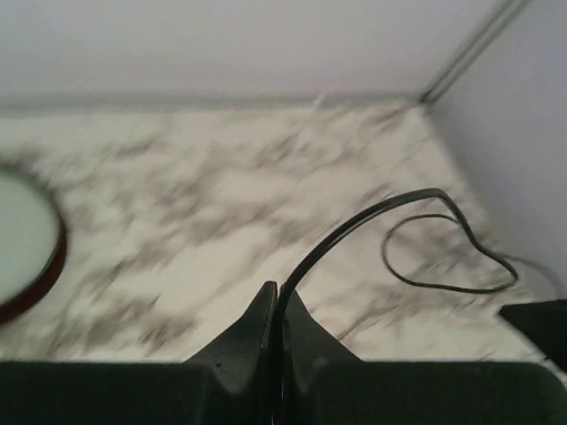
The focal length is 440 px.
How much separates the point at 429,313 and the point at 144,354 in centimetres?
40.1

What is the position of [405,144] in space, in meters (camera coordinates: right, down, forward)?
(0.225, -0.124, 0.808)

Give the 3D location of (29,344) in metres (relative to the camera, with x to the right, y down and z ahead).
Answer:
(-0.253, 0.131, 0.423)

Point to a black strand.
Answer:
[373, 210]

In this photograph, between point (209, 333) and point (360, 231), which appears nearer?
point (209, 333)

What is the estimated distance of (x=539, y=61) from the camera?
751mm

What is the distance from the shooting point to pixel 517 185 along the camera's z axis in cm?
81.2

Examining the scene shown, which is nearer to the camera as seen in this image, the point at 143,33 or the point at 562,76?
the point at 143,33

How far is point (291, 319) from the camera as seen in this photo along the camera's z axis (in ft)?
0.349

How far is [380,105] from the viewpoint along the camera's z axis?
2.750 ft

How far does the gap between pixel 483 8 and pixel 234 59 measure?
453 millimetres

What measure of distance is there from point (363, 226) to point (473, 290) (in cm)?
20.6

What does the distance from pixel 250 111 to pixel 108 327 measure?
15.62 inches

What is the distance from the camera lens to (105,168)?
1.822 feet

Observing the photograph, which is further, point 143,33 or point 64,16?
point 143,33

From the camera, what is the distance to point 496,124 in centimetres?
83.2

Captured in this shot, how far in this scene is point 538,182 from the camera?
77.7 centimetres

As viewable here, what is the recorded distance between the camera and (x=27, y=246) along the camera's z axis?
0.449m
